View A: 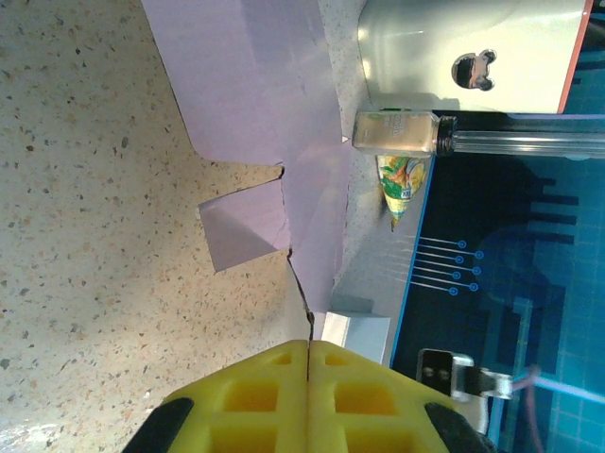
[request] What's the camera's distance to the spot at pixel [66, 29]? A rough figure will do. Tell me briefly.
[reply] 147 mm from the camera.
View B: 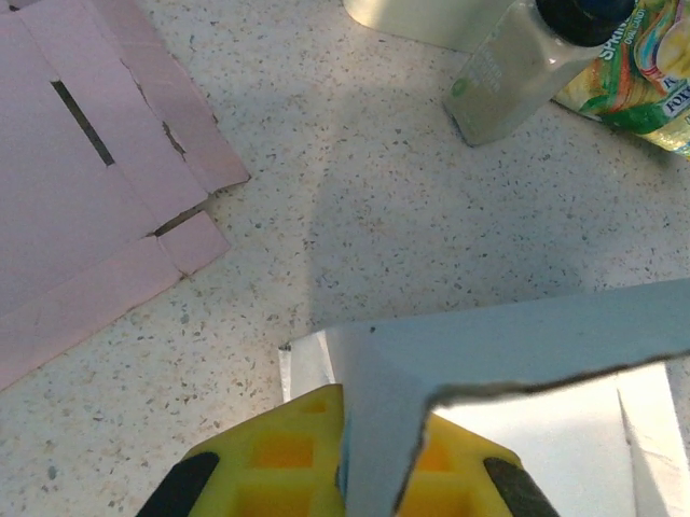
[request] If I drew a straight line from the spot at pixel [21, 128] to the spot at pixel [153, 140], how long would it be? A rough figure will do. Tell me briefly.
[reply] Around 59 mm.
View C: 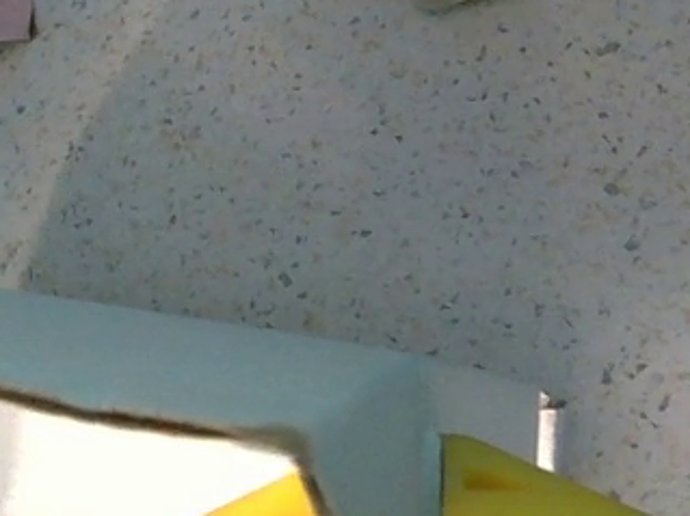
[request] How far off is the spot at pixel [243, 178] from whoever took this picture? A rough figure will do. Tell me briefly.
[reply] About 274 mm.
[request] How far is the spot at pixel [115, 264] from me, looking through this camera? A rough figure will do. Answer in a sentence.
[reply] The depth is 281 mm.
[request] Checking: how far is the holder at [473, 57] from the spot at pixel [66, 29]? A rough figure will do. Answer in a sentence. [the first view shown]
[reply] My estimate is 348 mm.
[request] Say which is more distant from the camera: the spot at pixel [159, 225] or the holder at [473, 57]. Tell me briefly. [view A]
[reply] Farther: the holder at [473, 57]
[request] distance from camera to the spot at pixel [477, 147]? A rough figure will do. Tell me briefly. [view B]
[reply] About 280 mm from the camera.
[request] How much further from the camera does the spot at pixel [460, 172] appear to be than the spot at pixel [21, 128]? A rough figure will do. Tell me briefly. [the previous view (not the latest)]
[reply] About 72 mm.
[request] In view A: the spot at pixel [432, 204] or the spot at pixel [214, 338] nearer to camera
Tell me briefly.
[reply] The spot at pixel [214, 338], it seems.
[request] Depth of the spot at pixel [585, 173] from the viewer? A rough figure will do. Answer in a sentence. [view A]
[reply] That's 777 mm.
